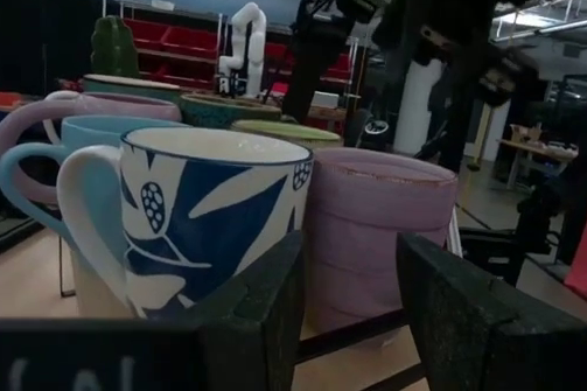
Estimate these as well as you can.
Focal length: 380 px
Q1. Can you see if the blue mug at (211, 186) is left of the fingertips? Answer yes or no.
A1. yes

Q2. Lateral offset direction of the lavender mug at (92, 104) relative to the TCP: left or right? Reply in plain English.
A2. With the gripper as reference, the lavender mug at (92, 104) sits to the left.

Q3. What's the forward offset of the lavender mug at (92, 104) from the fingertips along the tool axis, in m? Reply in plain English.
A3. In the gripper's forward direction, the gap from the tips to the lavender mug at (92, 104) measures 0.196 metres.

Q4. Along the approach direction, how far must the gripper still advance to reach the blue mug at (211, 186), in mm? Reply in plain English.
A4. Only counting the approach direction, the blue mug at (211, 186) is forward of the fingertip plane by 33 millimetres.

